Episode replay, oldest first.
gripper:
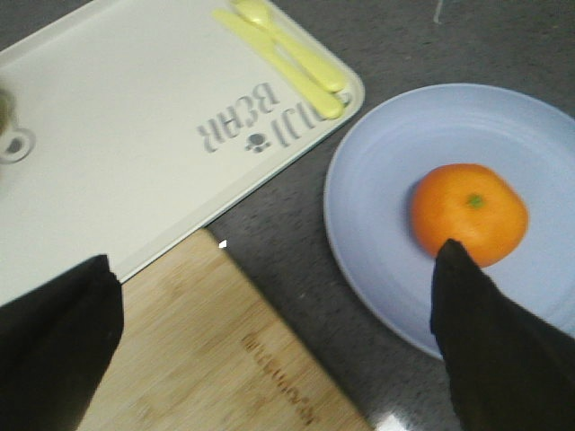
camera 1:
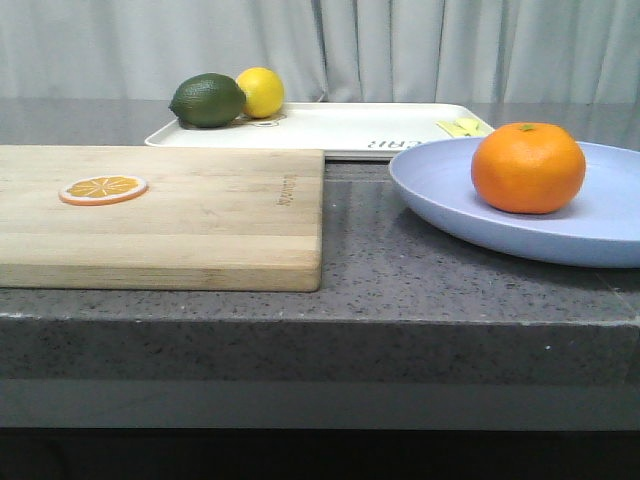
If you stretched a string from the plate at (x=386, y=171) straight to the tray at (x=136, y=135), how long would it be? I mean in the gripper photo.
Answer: 8.6 inches
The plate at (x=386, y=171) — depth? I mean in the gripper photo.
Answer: 13.9 inches
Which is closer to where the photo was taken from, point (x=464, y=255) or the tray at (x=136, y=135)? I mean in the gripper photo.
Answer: Point (x=464, y=255)
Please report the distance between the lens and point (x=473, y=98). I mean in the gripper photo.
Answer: 14.1 inches
